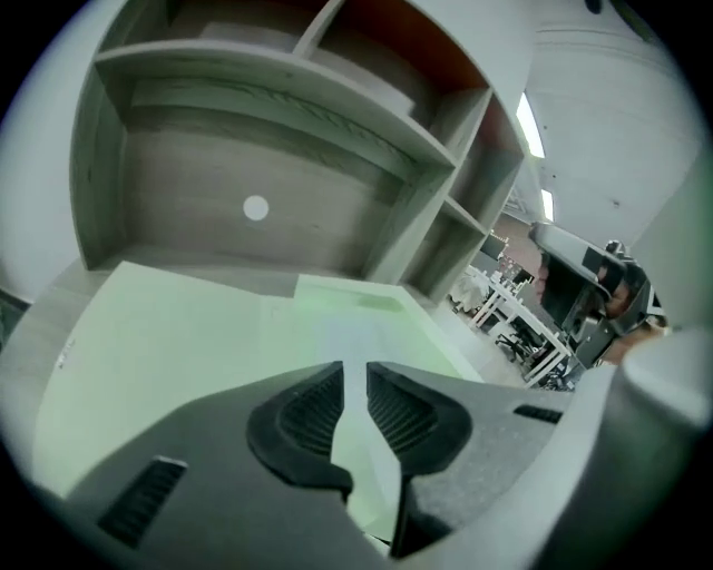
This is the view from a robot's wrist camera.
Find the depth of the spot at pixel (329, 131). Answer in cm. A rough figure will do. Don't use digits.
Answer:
Twenty-five centimetres.
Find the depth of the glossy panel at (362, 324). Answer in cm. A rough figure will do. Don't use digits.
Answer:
Thirty centimetres.
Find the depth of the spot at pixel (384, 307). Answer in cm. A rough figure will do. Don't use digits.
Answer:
Thirty-four centimetres.
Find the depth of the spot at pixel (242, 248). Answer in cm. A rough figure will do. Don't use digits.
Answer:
Thirty-two centimetres.
